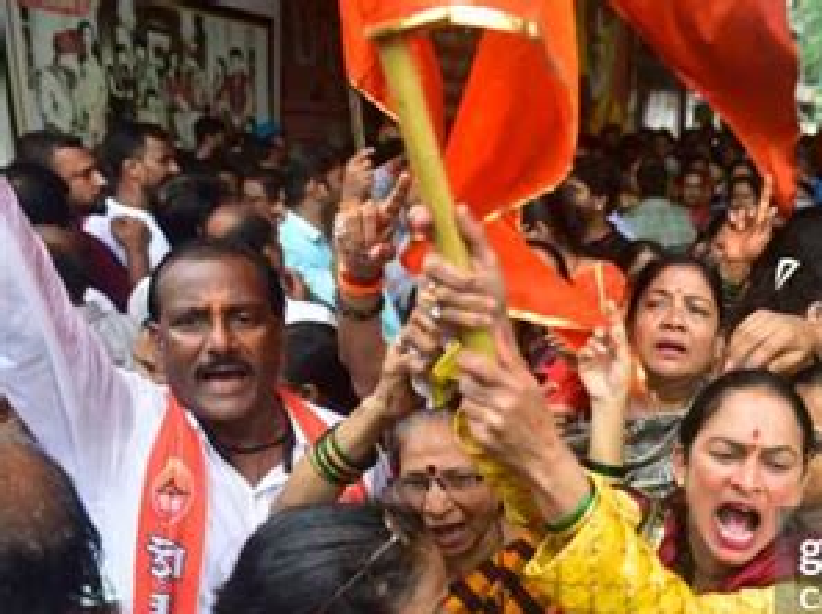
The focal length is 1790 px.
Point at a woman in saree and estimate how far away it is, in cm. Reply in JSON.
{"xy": [665, 366], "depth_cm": 289.8}
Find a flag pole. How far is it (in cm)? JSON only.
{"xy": [424, 153], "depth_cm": 167.8}
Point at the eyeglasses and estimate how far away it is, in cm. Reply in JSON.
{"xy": [350, 584], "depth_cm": 175.8}
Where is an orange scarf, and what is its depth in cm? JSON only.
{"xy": [186, 515], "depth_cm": 216.8}
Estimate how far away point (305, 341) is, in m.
3.049
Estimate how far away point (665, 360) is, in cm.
290.5
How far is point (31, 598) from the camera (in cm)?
166.8
